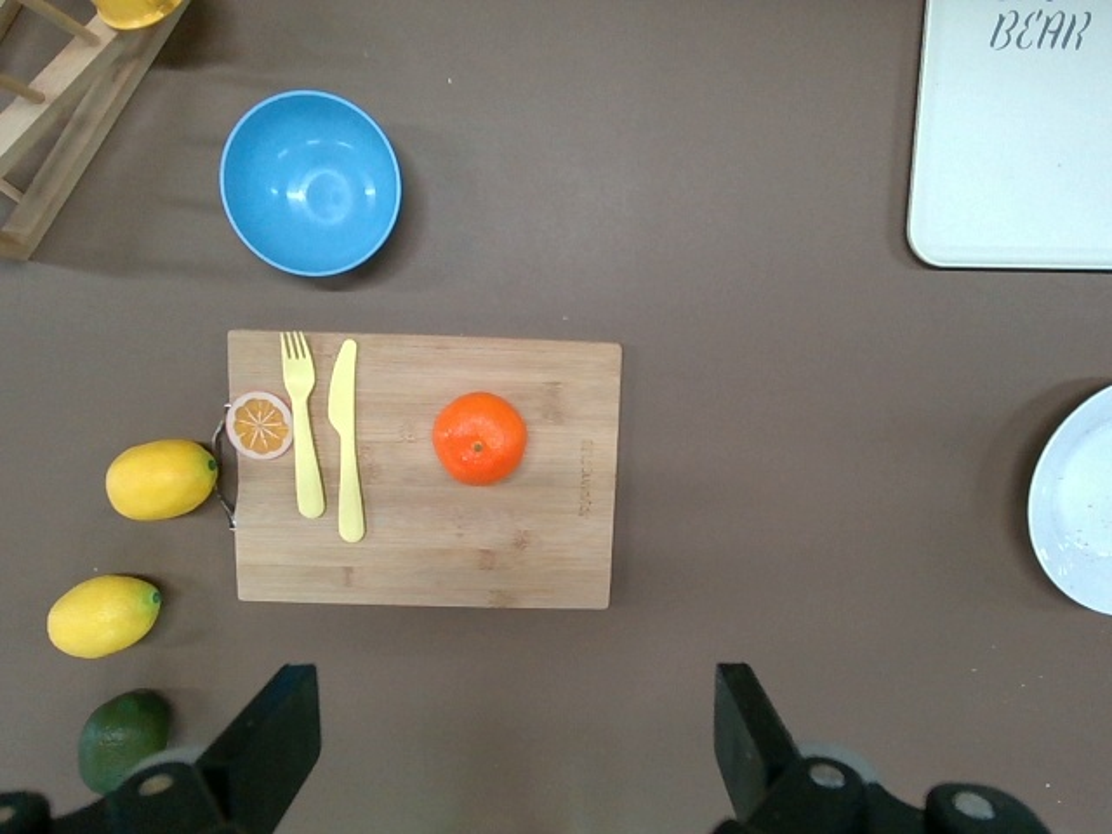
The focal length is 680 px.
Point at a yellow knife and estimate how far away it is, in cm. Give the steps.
Position in the image: (341, 391)
Opposite edges: (341, 346), (349, 541)
Size in the image = √((349 - 341)² + (541 - 346)²) = 195 px
True size ≈ 16.7 cm
Depth = focal length × true size / size in the image = 680 × 16.7 / 195 = 58.2 cm
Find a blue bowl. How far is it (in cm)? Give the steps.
Position in the image: (310, 178)
Opposite edges: (311, 91), (311, 275)
Size in the image = 275 - 91 = 184 px
True size ≈ 13.7 cm
Depth = focal length × true size / size in the image = 680 × 13.7 / 184 = 50.6 cm
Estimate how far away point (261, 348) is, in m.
0.561
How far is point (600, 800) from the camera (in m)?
0.647
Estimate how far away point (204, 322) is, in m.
0.568
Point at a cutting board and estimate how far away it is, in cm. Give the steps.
Position in the image: (518, 542)
Opposite edges: (236, 464), (615, 478)
Size in the image = √((615 - 236)² + (478 - 464)²) = 379 px
True size ≈ 32.5 cm
Depth = focal length × true size / size in the image = 680 × 32.5 / 379 = 58.3 cm
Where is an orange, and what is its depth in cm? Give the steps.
Position in the image: (480, 435)
Opposite edges: (440, 458), (520, 418)
Size in the image = √((520 - 440)² + (458 - 418)²) = 89 px
True size ≈ 7.0 cm
Depth = focal length × true size / size in the image = 680 × 7.0 / 89 = 53.5 cm
